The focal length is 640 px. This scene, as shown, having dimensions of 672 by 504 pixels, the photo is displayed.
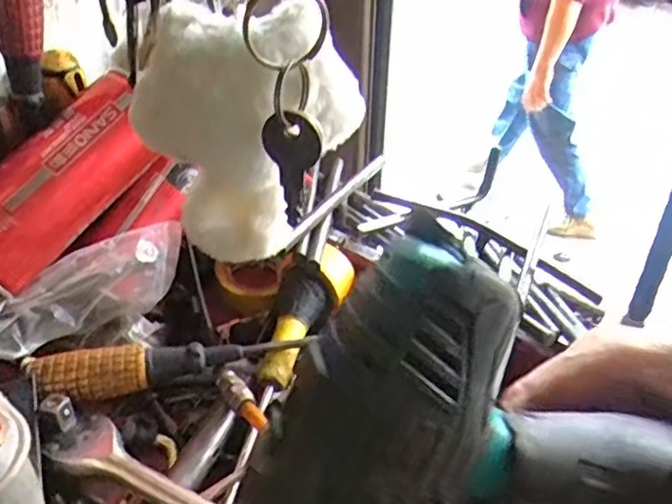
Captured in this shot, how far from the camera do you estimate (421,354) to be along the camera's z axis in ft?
0.577

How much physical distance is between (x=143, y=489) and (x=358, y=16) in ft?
1.341

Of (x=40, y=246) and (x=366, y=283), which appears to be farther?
(x=366, y=283)

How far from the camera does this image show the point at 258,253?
231 millimetres

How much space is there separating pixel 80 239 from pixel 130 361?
86 millimetres

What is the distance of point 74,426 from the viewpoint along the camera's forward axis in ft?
1.166

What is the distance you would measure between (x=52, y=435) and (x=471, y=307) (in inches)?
10.60

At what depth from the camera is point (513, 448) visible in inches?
7.83

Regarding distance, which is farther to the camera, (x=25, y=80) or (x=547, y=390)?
(x=25, y=80)

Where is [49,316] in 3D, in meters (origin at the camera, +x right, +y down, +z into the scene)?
(-0.173, 0.039, 0.385)

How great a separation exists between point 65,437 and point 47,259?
4.16 inches

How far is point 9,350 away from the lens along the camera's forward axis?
1.223 feet

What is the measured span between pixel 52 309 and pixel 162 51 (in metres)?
0.241

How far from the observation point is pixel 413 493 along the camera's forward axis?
0.184m

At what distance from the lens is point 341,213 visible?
18.79 inches

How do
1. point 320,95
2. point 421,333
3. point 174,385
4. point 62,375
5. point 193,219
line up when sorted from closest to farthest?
point 421,333 → point 320,95 → point 193,219 → point 62,375 → point 174,385

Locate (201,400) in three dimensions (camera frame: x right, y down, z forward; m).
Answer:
(-0.084, 0.093, 0.399)

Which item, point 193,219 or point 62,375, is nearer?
point 193,219

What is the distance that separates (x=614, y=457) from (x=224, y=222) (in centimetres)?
15.3

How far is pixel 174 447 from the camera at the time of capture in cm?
37.2

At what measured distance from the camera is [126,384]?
14.43 inches

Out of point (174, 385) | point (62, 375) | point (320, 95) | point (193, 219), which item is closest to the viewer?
point (320, 95)

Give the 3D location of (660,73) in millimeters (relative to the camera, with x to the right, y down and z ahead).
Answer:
(159, -87, 312)
